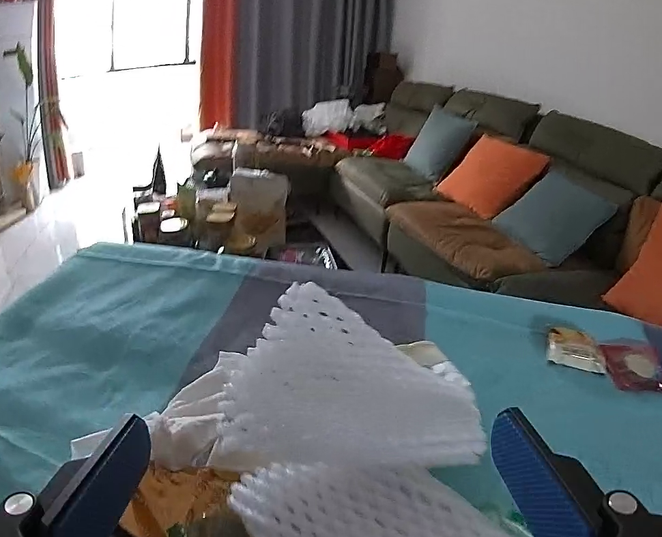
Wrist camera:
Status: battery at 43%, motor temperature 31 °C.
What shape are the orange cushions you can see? Roughly square
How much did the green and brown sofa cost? Can't tell from the photo.
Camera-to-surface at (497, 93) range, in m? 2.26 m
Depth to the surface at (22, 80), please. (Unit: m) 2.33 m
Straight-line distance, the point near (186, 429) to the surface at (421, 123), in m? 2.64 m
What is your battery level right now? My battery is at 43%.
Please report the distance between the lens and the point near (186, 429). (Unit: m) 0.17 m
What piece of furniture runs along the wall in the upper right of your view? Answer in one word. Sofa
